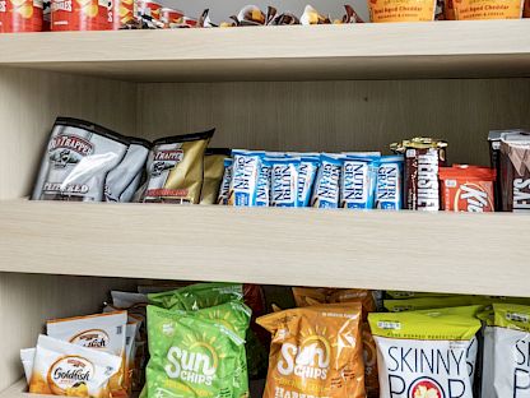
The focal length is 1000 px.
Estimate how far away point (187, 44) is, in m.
1.162
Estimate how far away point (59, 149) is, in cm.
127.6
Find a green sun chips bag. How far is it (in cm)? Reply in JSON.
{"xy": [198, 357], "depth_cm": 123.5}
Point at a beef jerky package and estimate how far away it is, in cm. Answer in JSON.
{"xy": [78, 161], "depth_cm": 126.9}
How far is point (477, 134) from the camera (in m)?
1.421
